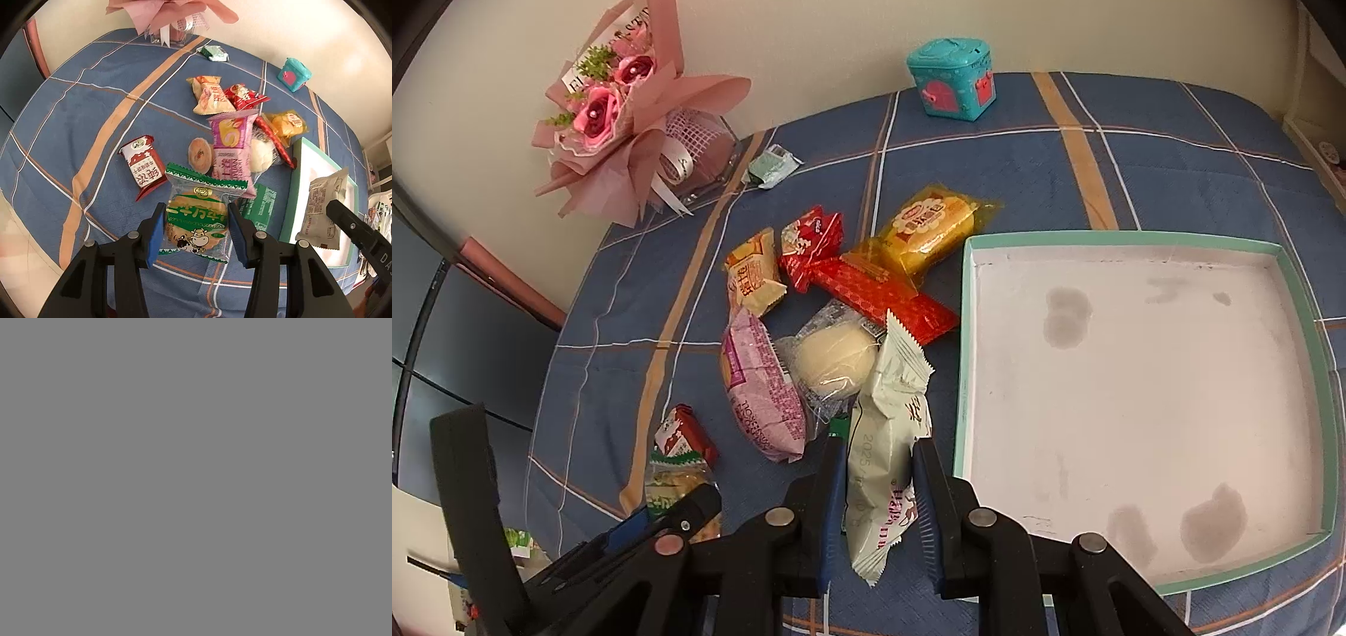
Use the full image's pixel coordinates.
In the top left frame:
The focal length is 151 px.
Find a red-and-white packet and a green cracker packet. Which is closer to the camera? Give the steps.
Red-and-white packet: pixel (143, 164), depth ~ 17.7 cm
Green cracker packet: pixel (199, 215), depth ~ 10.6 cm
Depths: 10.6 < 17.7
Closer: green cracker packet
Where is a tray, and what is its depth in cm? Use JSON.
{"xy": [299, 167], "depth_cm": 20.9}
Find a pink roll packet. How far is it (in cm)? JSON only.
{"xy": [231, 148], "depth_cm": 15.7}
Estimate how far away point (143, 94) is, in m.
0.241
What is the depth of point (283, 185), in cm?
22.4
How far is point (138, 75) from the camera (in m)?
0.259
